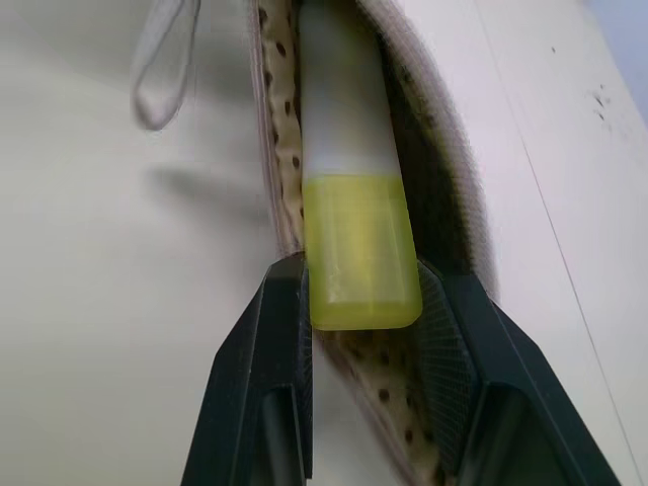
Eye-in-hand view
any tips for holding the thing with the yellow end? grip its sides gently but firmly
So how far away from us is the highlighter at pixel <356, 217> in this picture, in metres? Round it. 0.09 m
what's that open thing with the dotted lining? it looks like a soft fabric pouch or case.
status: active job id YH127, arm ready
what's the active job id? the active job id is YH127.
distance the highlighter at pixel <356, 217> and the spot at <479, 305>
[metres] Round it. 0.03 m
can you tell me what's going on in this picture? a dark two-fingered gripper is around the yellow end of a marker-like object, which sits at an open fabric pouch on a white surface.
In terms of distance to the camera, which is greater: the spot at <618, 392> or the spot at <307, 230>? The spot at <618, 392>
What's the z-distance of the spot at <479, 305> from the camera, in metres? Round it. 0.07 m
